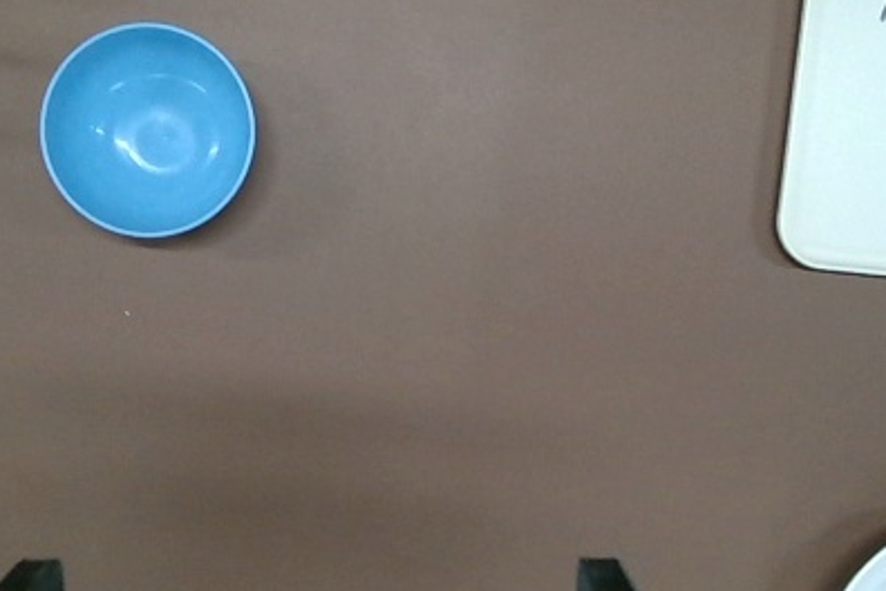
Q: Would the blue bowl located at column 151, row 126 make it through a 18 centimetres-wide passage?
A: yes
